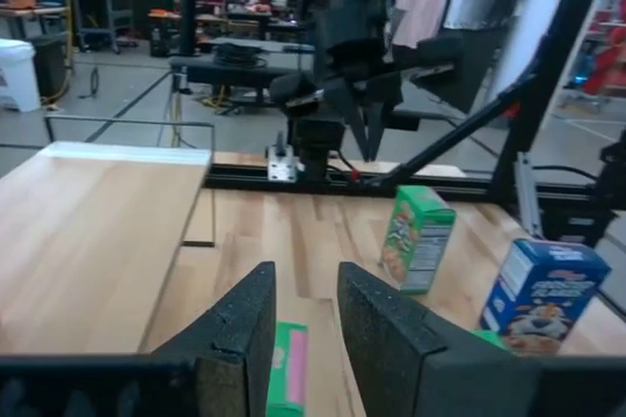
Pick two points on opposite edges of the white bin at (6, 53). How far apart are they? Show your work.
Physical size ≈ 60.0 cm
Edge pixels: (2, 38), (11, 108)
Apparent size = sqrt((11 - 2)^2 + (108 - 38)^2) = 71 px
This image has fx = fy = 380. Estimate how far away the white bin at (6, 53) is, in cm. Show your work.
Depth = focal length * physical size / apparent size = 380 * 60.0 / 71 = 321.1 cm
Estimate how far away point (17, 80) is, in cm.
336.5
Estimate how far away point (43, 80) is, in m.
3.63
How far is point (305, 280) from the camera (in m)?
0.49
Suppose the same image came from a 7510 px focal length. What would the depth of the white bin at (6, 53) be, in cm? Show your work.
Depth = focal length * physical size / apparent size = 7510 * 60.0 / 71 = 6346.5 cm
